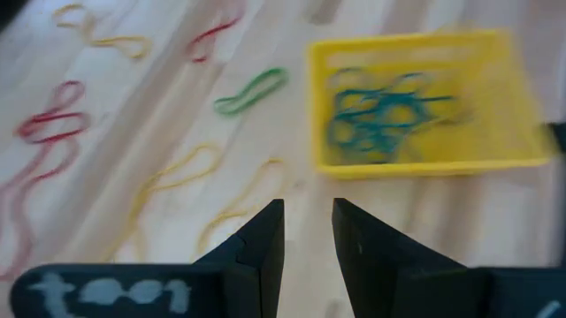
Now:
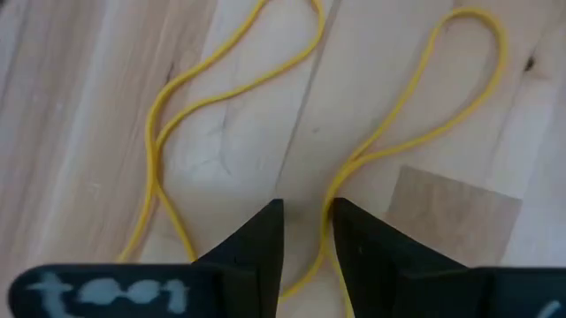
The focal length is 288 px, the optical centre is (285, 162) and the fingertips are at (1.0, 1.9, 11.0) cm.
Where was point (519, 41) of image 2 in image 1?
[293, 175]
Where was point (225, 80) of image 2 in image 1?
[175, 176]
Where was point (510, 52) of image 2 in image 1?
[289, 179]
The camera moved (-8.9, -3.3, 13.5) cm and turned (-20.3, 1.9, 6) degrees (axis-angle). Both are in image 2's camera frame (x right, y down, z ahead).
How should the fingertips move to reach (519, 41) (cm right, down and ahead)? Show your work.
Same point in image 1: (293, 175)
Lens distortion: small
With the camera's turn undone = (293, 175) rotated by (20.3, -1.9, -6) degrees = (279, 70)
Shift in x = 279 - 519 = -240 px
Pixels from centre = 279 - 285 = -6 px
Depth = (focal length · move right - pixels from centre · move ahead) / shift = (288 · (-8.9) - (-6) · 13.5) / (-240) = (-2563.2 - (-81)) / (-240) = -2482.2 / (-240) = 10.3 cm
Right of the camera = (x - centre x) · depth / focal length = (519 - 285) · 10.3 / 288 = 8.4 cm
Down from the camera = (y - centre y) · depth / focal length = (41 - 162) · 10.3 / 288 = -4.3 cm
Offset = (right, down, depth) - fingertips = (8.4, -4.3, 10.3) - (1.0, 1.9, 11.0) = (7.4, -6.2, -0.7) cm
Would the fingertips close on that exact spot? no
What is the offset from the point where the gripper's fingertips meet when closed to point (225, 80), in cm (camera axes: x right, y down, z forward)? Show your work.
Same point in image 1: (175, 176)
Lens distortion: small
With the camera's turn undone = (175, 176) rotated by (20.3, -1.9, -6) degrees = (156, 84)
Shift in x = 156 - 225 = -69 px
Pixels from centre = 156 - 285 = -129 px
Depth = (focal length · move right - pixels from centre · move ahead) / shift = (288 · (-8.9) - (-129) · 13.5) / (-69) = (-2563.2 - (-1741.5)) / (-69) = -821.7 / (-69) = 11.9 cm
Right of the camera = (x - centre x) · depth / focal length = (225 - 285) · 11.9 / 288 = -2.5 cm
Down from the camera = (y - centre y) · depth / focal length = (80 - 162) · 11.9 / 288 = -3.4 cm
Offset = (right, down, depth) - fingertips = (-2.5, -3.4, 11.9) - (1.0, 1.9, 11.0) = (-3.5, -5.3, 0.9) cm
Would the fingertips close on that exact spot? no
